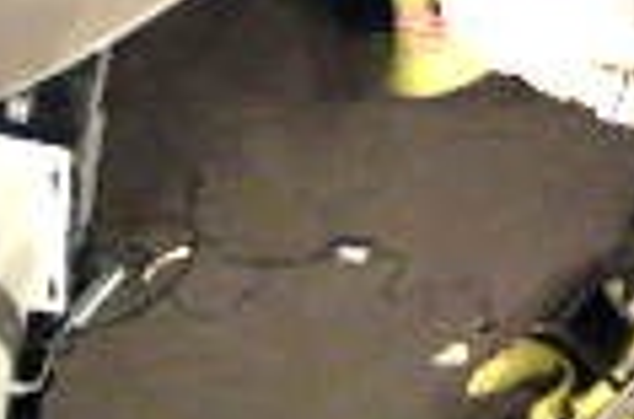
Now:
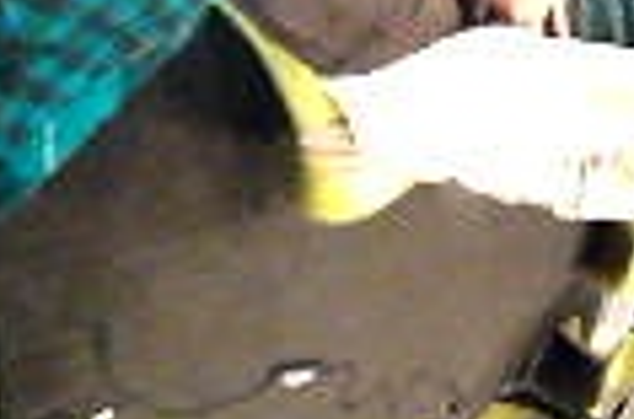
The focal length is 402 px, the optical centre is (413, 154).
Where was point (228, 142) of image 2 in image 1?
[334, 29]
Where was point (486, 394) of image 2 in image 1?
[518, 326]
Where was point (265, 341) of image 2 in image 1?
[333, 215]
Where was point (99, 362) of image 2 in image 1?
[187, 201]
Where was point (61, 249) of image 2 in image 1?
[177, 99]
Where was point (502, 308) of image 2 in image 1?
[549, 245]
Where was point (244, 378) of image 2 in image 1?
[306, 245]
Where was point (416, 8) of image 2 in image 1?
out of view
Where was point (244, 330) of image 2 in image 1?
[317, 199]
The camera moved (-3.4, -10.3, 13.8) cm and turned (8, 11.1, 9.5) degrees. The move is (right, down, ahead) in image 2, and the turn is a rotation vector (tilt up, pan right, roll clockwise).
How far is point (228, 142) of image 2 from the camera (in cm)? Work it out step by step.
Same point in image 1: (334, 29)
Lens distortion: too large to triangulate
Depth by eye ≈ 87.2 cm
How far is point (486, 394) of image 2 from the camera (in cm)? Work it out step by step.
Same point in image 1: (518, 326)
Lens distortion: too large to triangulate
Depth by eye ≈ 204.4 cm
